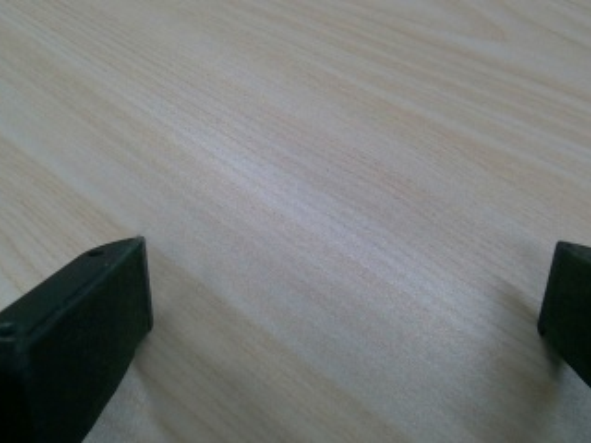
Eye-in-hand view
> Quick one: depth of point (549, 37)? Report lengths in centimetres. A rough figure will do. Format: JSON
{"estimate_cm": 14}
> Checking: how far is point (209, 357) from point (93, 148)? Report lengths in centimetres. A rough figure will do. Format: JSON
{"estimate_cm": 7}
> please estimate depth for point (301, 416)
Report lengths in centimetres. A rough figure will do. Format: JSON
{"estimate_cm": 9}
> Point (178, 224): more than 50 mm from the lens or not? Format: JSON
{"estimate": true}
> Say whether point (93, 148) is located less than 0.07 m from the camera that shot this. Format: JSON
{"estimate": false}
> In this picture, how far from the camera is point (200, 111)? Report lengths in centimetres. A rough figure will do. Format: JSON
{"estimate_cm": 13}
